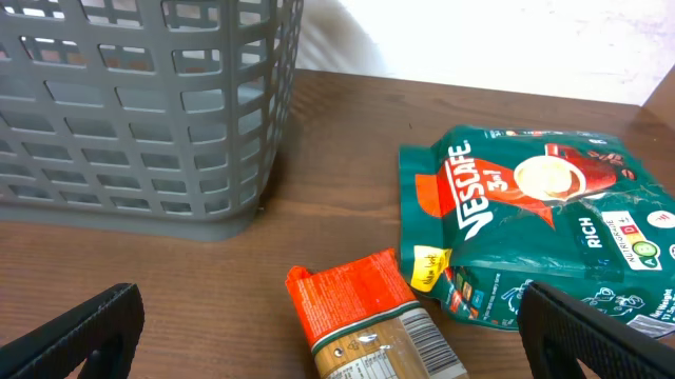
> Could you estimate how far point 557,265 is from the camera? (Unit: mm) Just the number.
218
> Could you estimate how far point 495,60 is from the camera? (Unit: mm) Just the number.
572
> Could you estimate how far point 591,256 is from the camera? (Unit: mm) Just the number.
219
> Could you estimate how far point 487,255 is from the camera? (Unit: mm) Just the number.
228
